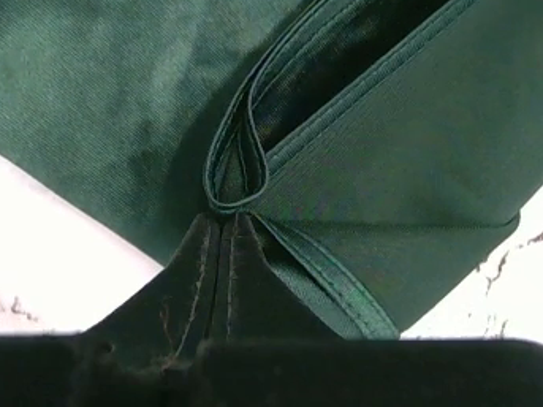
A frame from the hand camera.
distance from the napkin at (136,2) to point (239,127) is roughly 4.4 centimeters
From where the picture was taken, the napkin at (136,2) is about 15.8 centimeters away.
From the camera's viewpoint, the farther of point (5,363) and point (239,127) is point (239,127).
Seen from the camera, point (222,94) lies at a depth of 17.1 centimeters.
The depth of point (314,100) is 17.4 centimeters.
The vector from point (412,295) to point (70,30) has a length of 12.6 centimeters.
The z-distance from the camera to point (448,21) is 17.3 centimeters.
